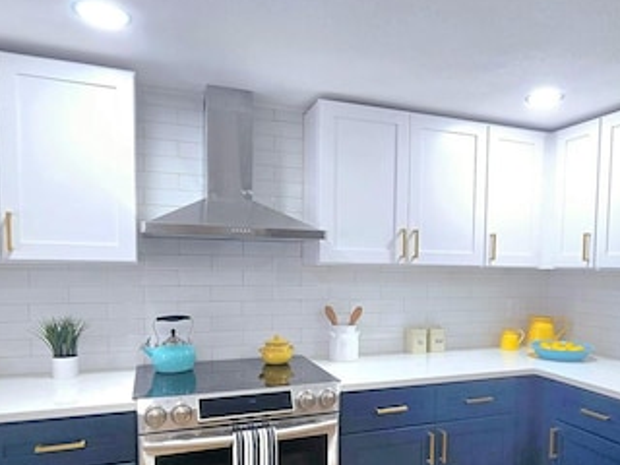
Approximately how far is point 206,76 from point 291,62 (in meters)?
0.48

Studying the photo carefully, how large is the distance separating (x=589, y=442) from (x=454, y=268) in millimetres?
1358

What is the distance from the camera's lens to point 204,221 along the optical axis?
2503 millimetres

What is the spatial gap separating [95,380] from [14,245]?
26.5 inches

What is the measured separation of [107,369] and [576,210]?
105 inches

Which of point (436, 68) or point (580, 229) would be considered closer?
point (436, 68)

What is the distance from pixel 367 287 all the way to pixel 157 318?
1.17 m

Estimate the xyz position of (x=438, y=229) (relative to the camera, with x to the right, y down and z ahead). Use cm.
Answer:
(73, -1, 295)

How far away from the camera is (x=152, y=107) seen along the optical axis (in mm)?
2869

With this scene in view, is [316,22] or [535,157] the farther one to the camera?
[535,157]

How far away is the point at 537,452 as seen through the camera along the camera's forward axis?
264 cm

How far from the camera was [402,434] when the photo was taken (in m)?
2.43

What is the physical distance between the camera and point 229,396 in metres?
2.23

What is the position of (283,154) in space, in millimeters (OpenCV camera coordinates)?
(-120, -412, 3053)

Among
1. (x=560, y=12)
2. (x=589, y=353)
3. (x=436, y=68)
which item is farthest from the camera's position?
(x=589, y=353)

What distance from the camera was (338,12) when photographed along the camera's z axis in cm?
193

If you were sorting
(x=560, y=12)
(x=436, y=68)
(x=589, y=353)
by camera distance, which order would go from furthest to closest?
(x=589, y=353), (x=436, y=68), (x=560, y=12)

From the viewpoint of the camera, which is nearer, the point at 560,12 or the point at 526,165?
the point at 560,12

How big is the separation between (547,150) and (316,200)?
151cm

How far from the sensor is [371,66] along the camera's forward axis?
2398 millimetres

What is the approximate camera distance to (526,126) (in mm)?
3179

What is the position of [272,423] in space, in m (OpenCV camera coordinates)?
(-0.15, 0.82, 2.23)

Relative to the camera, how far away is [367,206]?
2832 millimetres
